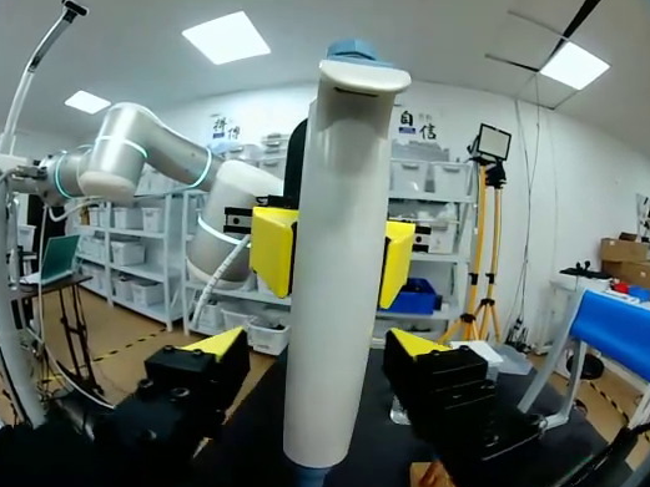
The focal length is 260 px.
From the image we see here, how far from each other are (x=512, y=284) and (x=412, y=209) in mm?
1302

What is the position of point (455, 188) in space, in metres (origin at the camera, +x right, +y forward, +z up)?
(0.931, 1.678, 0.384)

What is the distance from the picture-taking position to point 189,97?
261.2cm

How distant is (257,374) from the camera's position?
5.577 feet

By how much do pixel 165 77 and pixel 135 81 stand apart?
40.9cm

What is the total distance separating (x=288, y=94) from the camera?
2.435 metres

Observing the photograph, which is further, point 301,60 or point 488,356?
point 301,60

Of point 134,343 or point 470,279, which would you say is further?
point 134,343

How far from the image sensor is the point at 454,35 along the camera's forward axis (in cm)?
136.4

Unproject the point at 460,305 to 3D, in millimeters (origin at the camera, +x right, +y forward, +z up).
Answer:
(1195, 2051, -552)

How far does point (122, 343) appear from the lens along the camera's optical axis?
66.36 inches

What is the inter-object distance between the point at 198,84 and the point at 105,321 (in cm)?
282.0

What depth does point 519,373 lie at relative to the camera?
1.452 feet

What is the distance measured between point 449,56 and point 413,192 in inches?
52.85

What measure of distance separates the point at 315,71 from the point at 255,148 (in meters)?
1.067

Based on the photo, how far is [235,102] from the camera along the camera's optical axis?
2.555 metres

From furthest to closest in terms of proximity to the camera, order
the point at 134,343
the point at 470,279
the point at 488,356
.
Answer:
the point at 134,343
the point at 470,279
the point at 488,356

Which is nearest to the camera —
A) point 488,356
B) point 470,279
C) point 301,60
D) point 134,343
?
point 488,356

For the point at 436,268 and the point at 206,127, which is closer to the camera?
the point at 436,268

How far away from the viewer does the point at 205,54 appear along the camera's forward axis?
1728 millimetres

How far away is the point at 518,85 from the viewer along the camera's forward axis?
1724mm

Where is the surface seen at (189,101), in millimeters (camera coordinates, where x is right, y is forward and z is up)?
(-1729, 2678, 1810)

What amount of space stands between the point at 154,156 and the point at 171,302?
2.375 meters
